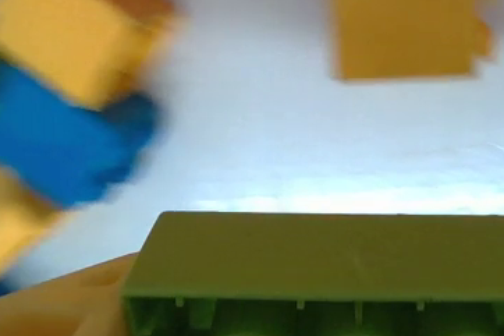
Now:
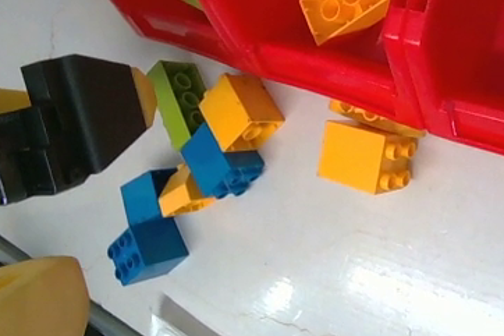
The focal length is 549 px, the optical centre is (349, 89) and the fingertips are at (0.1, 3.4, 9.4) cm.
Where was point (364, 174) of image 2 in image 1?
[443, 42]
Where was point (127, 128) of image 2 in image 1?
out of view
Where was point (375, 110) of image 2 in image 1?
out of view
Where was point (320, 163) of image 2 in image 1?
[340, 55]
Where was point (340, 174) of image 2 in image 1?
[389, 64]
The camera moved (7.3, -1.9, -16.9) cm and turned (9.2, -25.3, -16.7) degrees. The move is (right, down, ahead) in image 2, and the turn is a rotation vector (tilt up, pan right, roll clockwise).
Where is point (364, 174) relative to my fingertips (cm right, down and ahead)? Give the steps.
Same point in image 1: (443, 42)
Lens distortion: small
Without the rotation = (443, 42) rotated by (-9.2, 25.3, 16.7) degrees = (729, 206)
Parallax in x = 729 − 364 = 365 px
Pixels from centre = 729 − 349 = 380 px
Depth = (focal length × move right − pixels from centre × move ahead) ÷ parallax = (549 × 7.3 − 380 × (-16.9)) ÷ 365 = (4007.7 − (-6422)) ÷ 365 = 10429.7 ÷ 365 = 28.6 cm
Right of the camera = (x − centre x) × depth ÷ focal length = (364 − 349) × 28.6 ÷ 549 = 0.8 cm
Down from the camera = (y − centre y) × depth ÷ focal length = (174 − 89) × 28.6 ÷ 549 = 4.4 cm
From the fingertips = (right, down, depth) − fingertips = (0.8, 4.4, 28.6) − (0.1, 3.4, 9.4) = (0.7, 1.0, 19.2) cm
Between the fingers? no
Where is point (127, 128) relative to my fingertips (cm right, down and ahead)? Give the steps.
Same point in image 1: out of view, so can't triangulate
Depth by eye ≈ 28.8 cm
Right of the camera = (x − centre x) × depth ÷ focal length = (127 − 349) × 28.8 ÷ 549 = -11.6 cm
Down from the camera = (y − centre y) × depth ÷ focal length = (128 − 89) × 28.8 ÷ 549 = 2.0 cm
From the fingertips = (right, down, depth) − fingertips = (-11.6, 2.0, 28.8) − (0.1, 3.4, 9.4) = (-11.7, -1.4, 19.4) cm
Between the fingers? no
